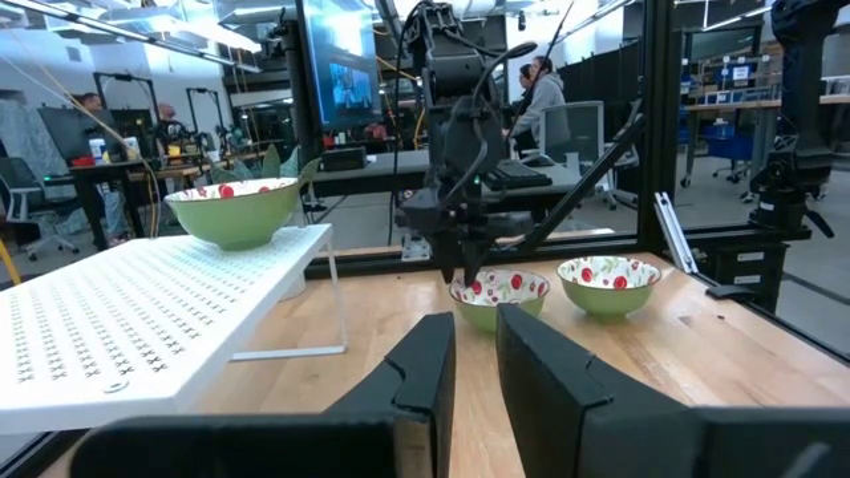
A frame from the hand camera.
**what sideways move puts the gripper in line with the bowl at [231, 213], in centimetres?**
Measured left/right from the fingertips, the bowl at [231, 213] sits 18cm left.

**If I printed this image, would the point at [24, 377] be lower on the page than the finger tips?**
Yes.

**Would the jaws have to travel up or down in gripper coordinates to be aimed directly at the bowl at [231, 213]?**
For pointing at the bowl at [231, 213], the required vertical shift in the tool frame is down.

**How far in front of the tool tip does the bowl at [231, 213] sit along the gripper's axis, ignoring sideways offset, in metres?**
In the gripper's forward direction, the gap from the tips to the bowl at [231, 213] measures 0.25m.

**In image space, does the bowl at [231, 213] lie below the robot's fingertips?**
No.

